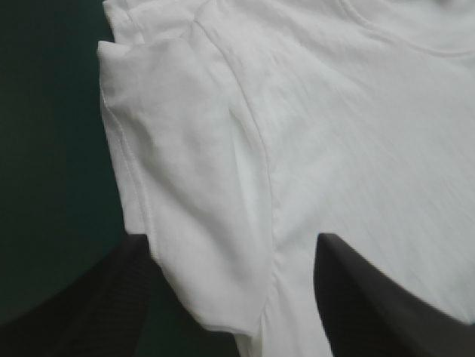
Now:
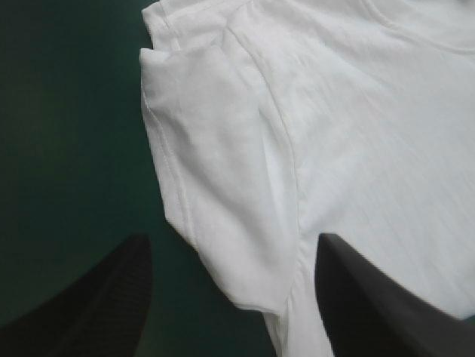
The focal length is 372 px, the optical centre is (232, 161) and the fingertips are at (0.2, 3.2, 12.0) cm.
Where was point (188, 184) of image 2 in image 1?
[151, 192]
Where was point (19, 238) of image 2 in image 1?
out of view
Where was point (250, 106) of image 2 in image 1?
[220, 106]
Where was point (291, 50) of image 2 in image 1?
[264, 48]
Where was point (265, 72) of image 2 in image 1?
[236, 69]
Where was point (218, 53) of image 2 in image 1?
[184, 48]
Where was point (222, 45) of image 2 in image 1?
[189, 40]
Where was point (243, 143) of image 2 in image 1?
[212, 145]
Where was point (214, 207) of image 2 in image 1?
[180, 216]
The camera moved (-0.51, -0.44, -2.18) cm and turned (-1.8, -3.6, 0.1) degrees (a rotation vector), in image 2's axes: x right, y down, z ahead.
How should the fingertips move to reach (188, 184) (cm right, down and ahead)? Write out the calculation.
Match in image 1: (151, 192)
Lens distortion: small, but the parallax is too slight for a reliable depth
Depth by eye ≈ 24.7 cm
Right of the camera = (x − centre x) × depth ÷ focal length = (188 − 232) × 24.7 ÷ 372 = -2.9 cm
Down from the camera = (y − centre y) × depth ÷ focal length = (184 − 161) × 24.7 ÷ 372 = 1.5 cm
Offset = (right, down, depth) − fingertips = (-2.9, 1.5, 24.7) − (0.2, 3.2, 12.0) = (-3.1, -1.7, 12.7) cm
If I closed now, would that point be between the fingertips? no
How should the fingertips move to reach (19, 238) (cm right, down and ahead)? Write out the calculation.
Match in image 1: out of view, so can't triangulate
Depth by eye ≈ 25.7 cm
Right of the camera ≈ -14.5 cm
Down from the camera ≈ 5.3 cm
Offset = (right, down, depth) − fingertips = (-14.5, 5.3, 25.7) − (0.2, 3.2, 12.0) = (-14.7, 2.1, 13.7) cm
If I closed now, would that point be between the fingertips? no
